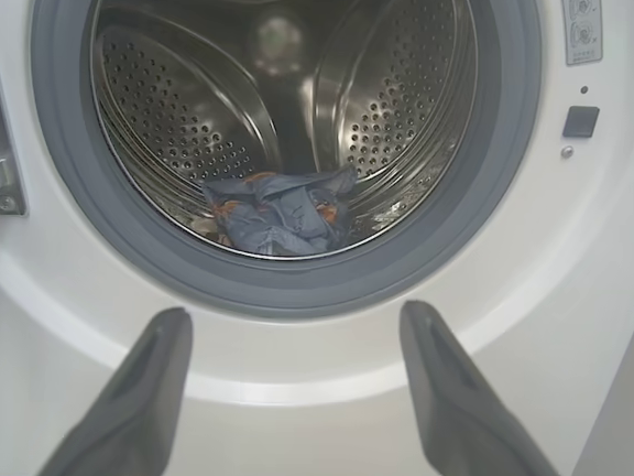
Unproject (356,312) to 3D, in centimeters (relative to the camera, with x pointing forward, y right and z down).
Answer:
(44.1, 3.3, 6.2)

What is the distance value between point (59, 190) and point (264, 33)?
14.93 inches

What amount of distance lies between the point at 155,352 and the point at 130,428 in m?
0.015

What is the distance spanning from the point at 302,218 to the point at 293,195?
3.1 cm

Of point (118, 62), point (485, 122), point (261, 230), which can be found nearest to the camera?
point (485, 122)

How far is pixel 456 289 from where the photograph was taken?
43.8cm

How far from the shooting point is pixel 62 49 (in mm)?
329

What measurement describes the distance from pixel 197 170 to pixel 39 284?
36.2 centimetres

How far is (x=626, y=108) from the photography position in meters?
0.375

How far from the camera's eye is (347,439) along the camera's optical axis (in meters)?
0.475

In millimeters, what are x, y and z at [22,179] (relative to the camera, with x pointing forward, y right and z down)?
(362, -199, -40)

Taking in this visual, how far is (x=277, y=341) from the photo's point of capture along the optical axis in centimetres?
44.3

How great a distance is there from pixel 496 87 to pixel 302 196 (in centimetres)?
26.2

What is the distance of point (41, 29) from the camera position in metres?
0.322

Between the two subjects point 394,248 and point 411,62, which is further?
point 411,62

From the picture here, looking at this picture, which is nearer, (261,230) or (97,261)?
(97,261)

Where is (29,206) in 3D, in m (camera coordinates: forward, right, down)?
(0.371, -0.200, -0.021)

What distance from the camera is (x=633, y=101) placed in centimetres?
37.1

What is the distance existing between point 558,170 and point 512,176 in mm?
36

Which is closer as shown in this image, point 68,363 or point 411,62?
point 68,363

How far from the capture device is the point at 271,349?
1.460 feet

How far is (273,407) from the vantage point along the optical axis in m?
0.449

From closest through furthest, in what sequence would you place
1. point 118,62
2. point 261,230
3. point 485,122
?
point 485,122, point 261,230, point 118,62
